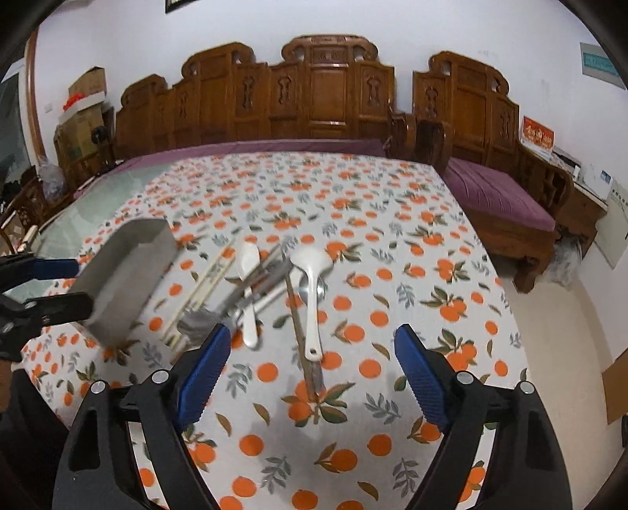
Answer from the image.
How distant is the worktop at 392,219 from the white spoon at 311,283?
20.6 cm.

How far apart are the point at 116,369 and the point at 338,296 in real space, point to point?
28.9 cm.

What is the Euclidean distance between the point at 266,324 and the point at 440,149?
75.7 cm.

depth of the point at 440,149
64.8 cm.

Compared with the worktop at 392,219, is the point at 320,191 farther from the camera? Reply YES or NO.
YES.

